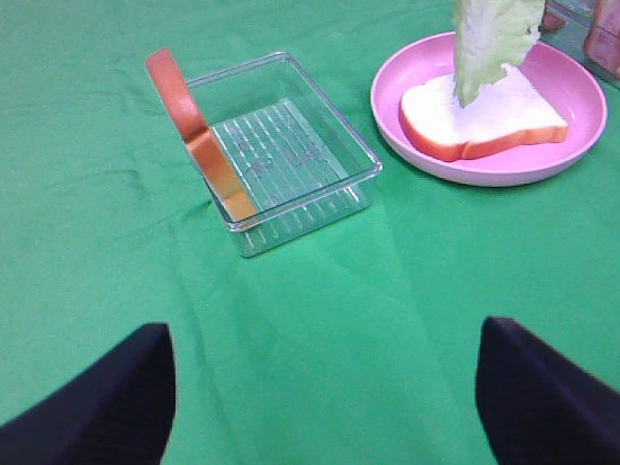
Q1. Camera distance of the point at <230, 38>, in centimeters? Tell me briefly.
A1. In camera coordinates, the point at <230, 38> has a depth of 66 centimeters.

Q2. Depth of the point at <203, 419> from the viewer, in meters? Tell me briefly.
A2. In camera coordinates, the point at <203, 419> has a depth of 0.37 meters.

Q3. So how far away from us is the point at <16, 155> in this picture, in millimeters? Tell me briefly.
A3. The point at <16, 155> has a depth from the camera of 547 millimeters.

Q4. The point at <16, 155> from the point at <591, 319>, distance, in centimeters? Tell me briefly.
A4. Measured in 3D, the distance from the point at <16, 155> to the point at <591, 319> is 52 centimeters.

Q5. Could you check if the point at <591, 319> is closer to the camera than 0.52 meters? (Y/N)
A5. Y

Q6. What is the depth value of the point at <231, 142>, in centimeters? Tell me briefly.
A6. From the lens, the point at <231, 142> is about 54 centimeters away.

